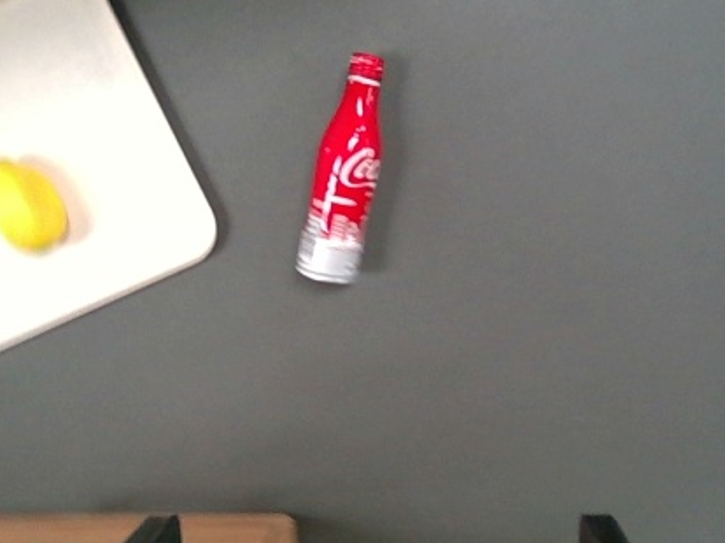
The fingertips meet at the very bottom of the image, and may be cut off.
> is the bottle located at (347, 165) on the gripper's right side
No.
> From the camera's perspective on the wrist, up or down to point at the bottle located at (347, 165)?
The gripper should go up.
> Teleop check — nudging the hand 0.2 meters forward, would it still be short of the bottle located at (347, 165)?
Yes.
